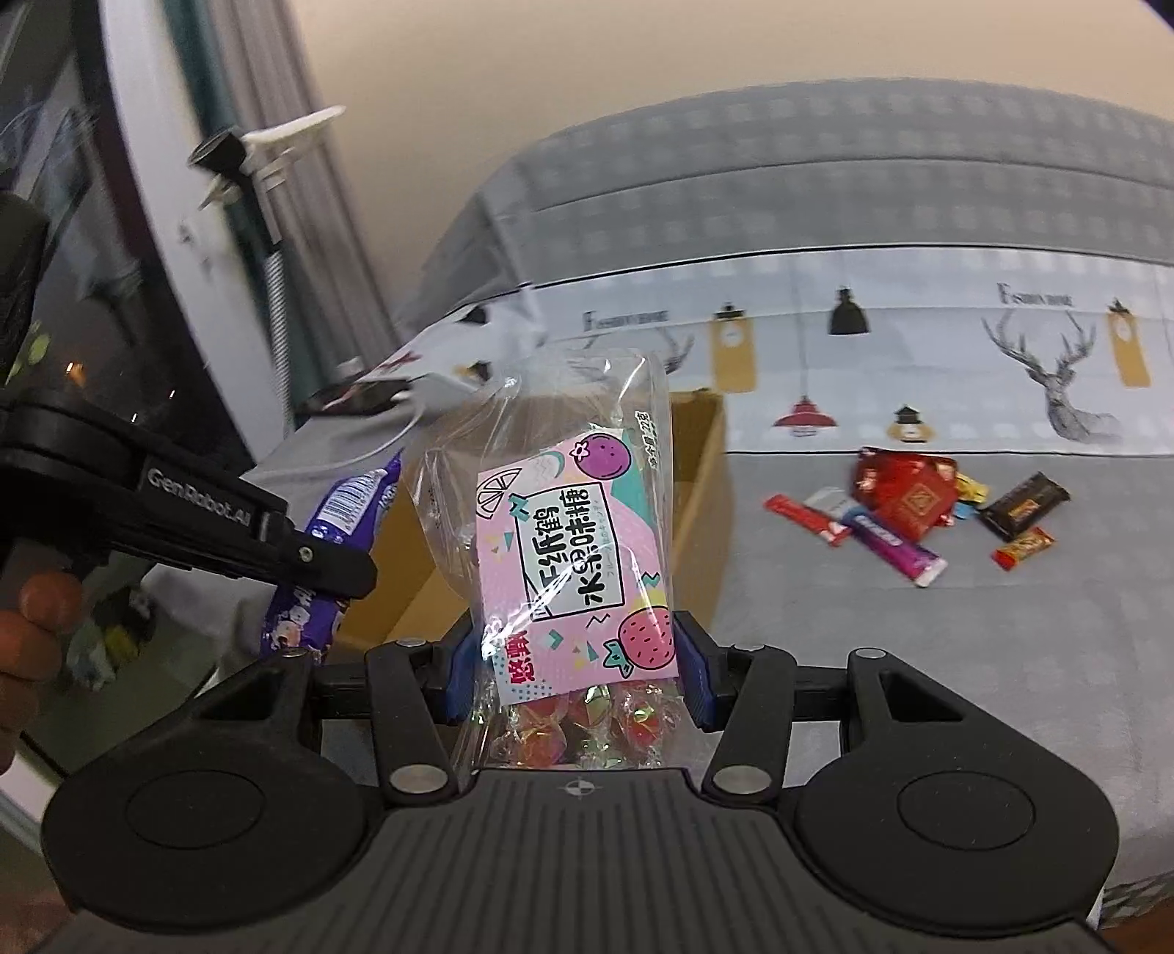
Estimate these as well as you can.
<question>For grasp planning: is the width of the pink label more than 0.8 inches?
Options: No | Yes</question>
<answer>Yes</answer>
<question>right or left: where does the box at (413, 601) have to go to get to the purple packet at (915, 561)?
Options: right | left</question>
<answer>right</answer>
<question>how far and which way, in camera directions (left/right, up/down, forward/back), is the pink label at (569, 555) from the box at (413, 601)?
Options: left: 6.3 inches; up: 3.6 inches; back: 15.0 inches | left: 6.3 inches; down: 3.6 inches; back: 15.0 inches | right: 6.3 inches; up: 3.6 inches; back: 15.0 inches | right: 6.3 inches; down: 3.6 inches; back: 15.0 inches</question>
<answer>right: 6.3 inches; up: 3.6 inches; back: 15.0 inches</answer>
